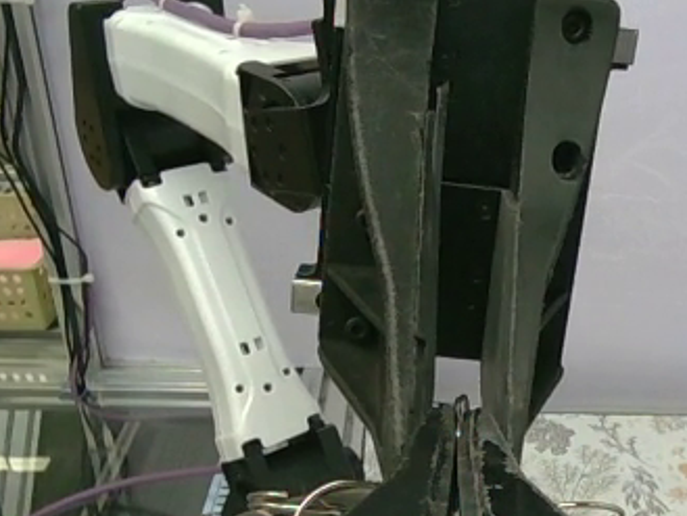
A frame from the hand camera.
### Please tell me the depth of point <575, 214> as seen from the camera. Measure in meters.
0.204 meters from the camera.

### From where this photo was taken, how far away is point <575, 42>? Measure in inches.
Roughly 7.6 inches.

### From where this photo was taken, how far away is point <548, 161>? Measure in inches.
I'd estimate 7.5 inches.

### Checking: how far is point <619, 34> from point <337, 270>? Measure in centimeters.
Straight line: 9.6 centimeters.

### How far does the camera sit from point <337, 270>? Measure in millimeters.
Looks like 222 millimeters.

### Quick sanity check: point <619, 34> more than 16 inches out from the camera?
Nope.

